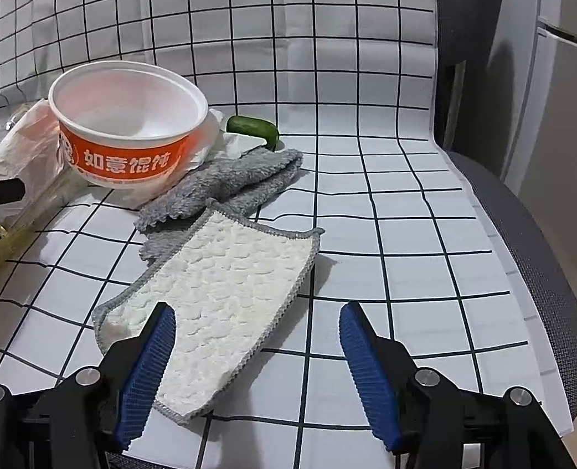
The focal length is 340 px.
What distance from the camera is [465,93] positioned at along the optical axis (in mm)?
525

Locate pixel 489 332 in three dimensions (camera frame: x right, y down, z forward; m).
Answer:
(0.123, 0.060, 0.176)

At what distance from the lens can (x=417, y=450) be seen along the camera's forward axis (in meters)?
0.06

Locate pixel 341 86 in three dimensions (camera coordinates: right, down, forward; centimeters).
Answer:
(6.4, -16.8, 36.3)

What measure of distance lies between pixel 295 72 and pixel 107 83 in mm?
207

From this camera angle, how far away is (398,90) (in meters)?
0.36

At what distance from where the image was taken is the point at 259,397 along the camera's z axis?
0.16 m

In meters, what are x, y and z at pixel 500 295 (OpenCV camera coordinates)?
(0.142, 0.041, 0.194)

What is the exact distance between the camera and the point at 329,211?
27.4 centimetres

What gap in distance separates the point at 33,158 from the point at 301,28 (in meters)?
0.31

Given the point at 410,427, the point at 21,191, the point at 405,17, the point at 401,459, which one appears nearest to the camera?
the point at 410,427

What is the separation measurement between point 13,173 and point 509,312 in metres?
0.39

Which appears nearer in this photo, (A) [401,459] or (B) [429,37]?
(A) [401,459]

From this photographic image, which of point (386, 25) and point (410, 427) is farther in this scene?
point (386, 25)

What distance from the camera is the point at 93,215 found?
0.873 feet

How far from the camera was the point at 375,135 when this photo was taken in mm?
388

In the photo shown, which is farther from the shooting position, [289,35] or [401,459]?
[289,35]

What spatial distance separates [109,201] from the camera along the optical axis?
0.918 ft

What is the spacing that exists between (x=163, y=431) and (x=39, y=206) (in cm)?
22.7

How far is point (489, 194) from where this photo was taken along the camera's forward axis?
27.8 centimetres

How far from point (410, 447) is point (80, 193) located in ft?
1.11

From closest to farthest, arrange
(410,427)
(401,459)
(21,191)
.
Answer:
1. (410,427)
2. (401,459)
3. (21,191)

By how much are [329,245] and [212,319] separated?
98mm
